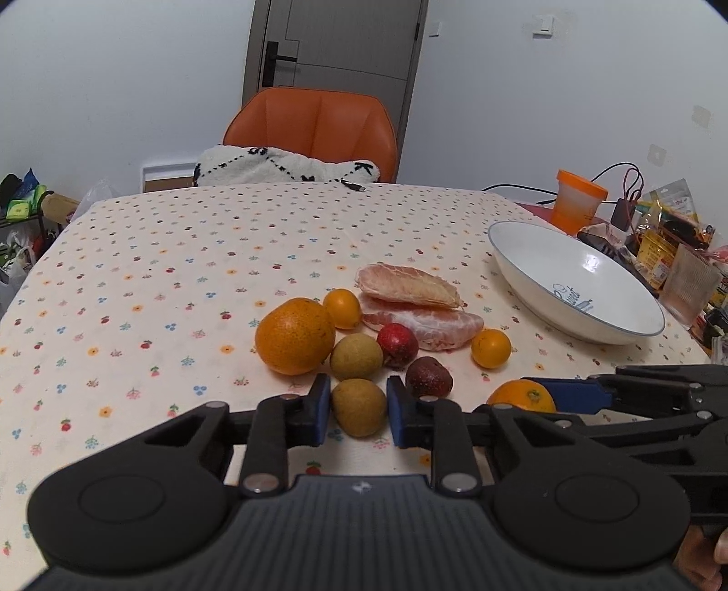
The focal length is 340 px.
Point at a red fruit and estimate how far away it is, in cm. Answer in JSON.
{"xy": [398, 341], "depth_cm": 18.6}
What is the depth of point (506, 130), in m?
1.103
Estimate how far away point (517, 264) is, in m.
0.328
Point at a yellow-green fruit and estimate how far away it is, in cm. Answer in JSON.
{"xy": [360, 403], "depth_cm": 14.3}
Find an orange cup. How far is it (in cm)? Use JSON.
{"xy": [580, 196], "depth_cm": 47.0}
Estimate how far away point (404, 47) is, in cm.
142.6
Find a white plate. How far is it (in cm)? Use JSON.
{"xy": [582, 292], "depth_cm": 31.2}
